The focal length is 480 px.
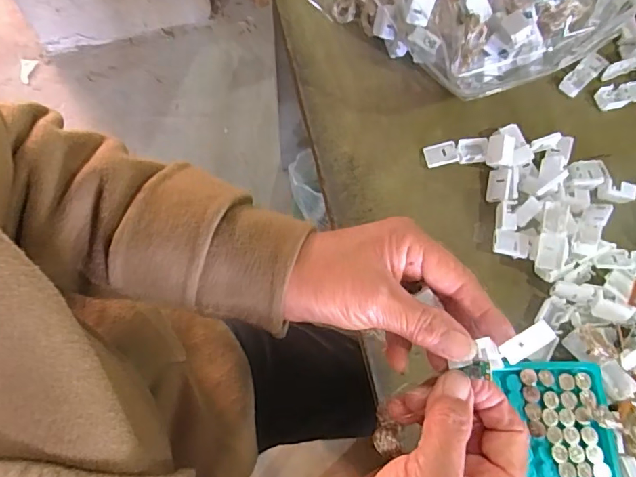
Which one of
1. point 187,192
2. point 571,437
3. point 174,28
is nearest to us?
point 187,192

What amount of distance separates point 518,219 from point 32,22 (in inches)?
48.74

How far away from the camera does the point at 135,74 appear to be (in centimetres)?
123.8

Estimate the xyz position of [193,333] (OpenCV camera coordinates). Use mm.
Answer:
(-124, 94, 473)

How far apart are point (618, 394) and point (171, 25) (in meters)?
1.28

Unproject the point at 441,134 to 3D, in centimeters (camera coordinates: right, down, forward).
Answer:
(10.7, -9.0, 41.3)

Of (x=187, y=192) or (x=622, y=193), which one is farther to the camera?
(x=622, y=193)

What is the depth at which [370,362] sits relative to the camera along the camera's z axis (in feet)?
1.16

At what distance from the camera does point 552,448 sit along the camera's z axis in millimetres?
321

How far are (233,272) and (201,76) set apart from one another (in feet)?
3.68

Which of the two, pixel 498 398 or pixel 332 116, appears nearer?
pixel 498 398

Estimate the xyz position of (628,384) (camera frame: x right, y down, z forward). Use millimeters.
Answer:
(223, 105, 342)

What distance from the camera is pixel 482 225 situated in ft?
1.28

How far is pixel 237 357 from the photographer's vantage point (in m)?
0.48

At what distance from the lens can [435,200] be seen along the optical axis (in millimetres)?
394

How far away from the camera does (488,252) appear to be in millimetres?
382

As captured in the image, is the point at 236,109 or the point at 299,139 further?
the point at 236,109

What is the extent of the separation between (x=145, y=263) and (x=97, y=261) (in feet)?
0.12

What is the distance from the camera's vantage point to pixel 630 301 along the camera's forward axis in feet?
1.11

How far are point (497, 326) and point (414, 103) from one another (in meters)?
0.24

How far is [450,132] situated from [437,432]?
0.27 m

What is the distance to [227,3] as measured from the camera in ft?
4.32

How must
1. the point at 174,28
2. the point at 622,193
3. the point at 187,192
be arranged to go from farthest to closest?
the point at 174,28, the point at 622,193, the point at 187,192
